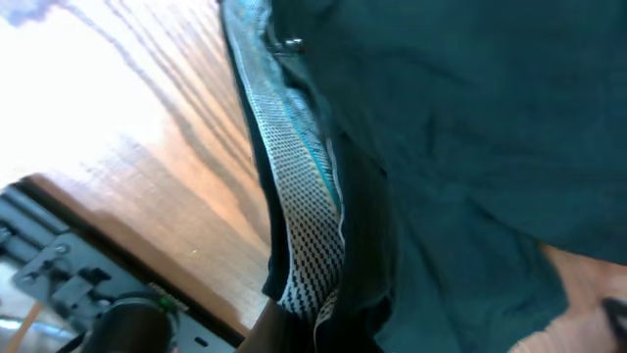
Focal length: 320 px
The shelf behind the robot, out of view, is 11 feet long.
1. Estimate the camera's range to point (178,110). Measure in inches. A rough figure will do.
10
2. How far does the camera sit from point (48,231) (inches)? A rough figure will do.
10
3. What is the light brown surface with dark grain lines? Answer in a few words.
A wooden tabletop.
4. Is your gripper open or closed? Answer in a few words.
It looks closed.
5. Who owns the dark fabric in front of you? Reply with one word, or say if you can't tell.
Unknown.
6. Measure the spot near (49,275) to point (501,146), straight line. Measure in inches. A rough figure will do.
16
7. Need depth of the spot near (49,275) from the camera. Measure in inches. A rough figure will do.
10
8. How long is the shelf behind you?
The shelf behind me is 11 feet long.
